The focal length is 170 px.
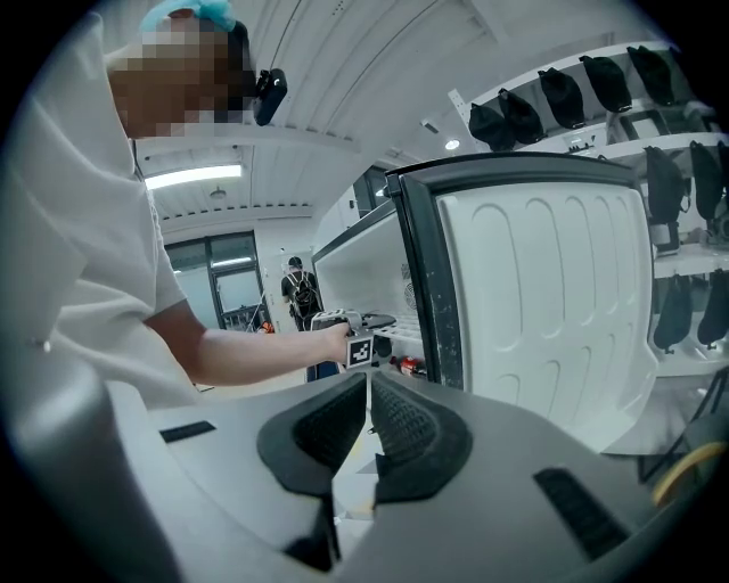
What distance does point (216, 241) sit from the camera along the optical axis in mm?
2517

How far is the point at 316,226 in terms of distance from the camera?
3.417 metres

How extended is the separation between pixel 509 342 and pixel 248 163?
2673mm

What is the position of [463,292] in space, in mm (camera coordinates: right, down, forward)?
(85, 2, 142)

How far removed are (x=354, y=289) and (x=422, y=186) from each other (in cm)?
44.2

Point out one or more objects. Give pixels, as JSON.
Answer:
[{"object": "open door", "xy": [548, 306]}]

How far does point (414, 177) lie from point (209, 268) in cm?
363.0

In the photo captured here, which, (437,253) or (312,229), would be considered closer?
(437,253)

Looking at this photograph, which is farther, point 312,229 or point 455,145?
point 455,145

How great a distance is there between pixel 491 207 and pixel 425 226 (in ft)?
0.217

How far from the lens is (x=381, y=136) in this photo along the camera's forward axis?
1573mm

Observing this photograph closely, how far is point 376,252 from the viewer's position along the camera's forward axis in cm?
42.2

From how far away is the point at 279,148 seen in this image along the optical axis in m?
1.548

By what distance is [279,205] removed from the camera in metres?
2.915

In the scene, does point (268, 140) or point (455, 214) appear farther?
point (268, 140)

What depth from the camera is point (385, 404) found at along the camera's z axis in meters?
0.087

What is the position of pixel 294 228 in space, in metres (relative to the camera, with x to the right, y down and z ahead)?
(-1.439, -1.215, 3.174)

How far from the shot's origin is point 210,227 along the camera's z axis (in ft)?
7.455
